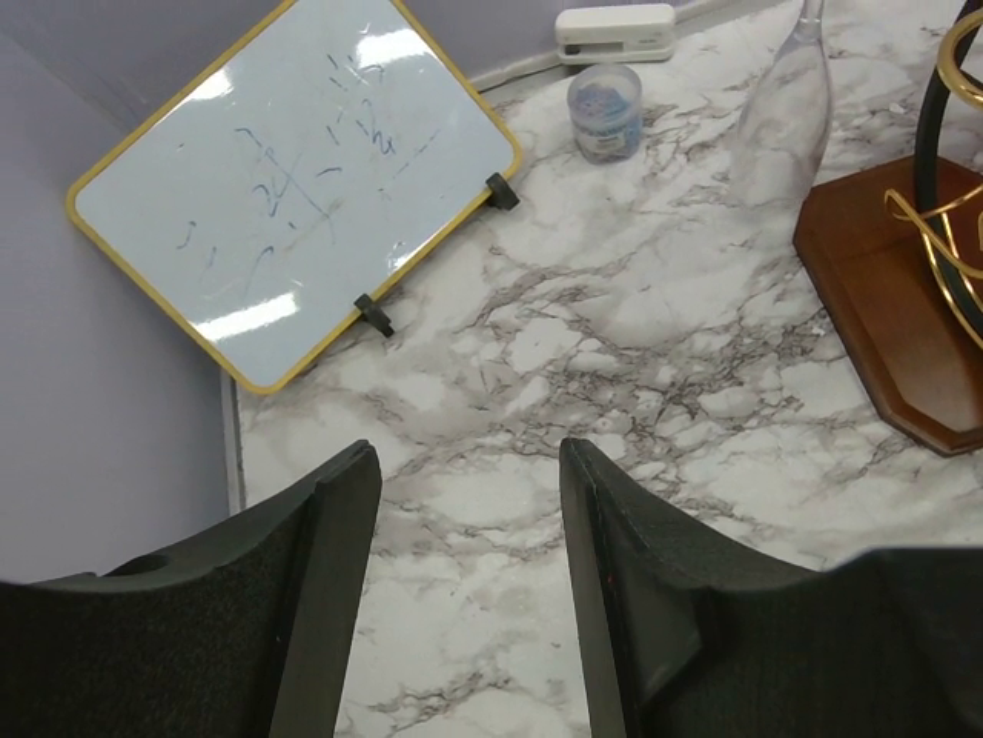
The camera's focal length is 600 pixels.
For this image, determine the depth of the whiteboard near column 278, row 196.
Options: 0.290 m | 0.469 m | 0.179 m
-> 0.469 m
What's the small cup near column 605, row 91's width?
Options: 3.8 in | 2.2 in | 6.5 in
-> 2.2 in
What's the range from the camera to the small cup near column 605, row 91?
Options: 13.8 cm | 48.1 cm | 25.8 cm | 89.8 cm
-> 48.1 cm
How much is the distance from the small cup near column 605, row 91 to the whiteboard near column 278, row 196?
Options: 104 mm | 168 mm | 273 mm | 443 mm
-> 273 mm
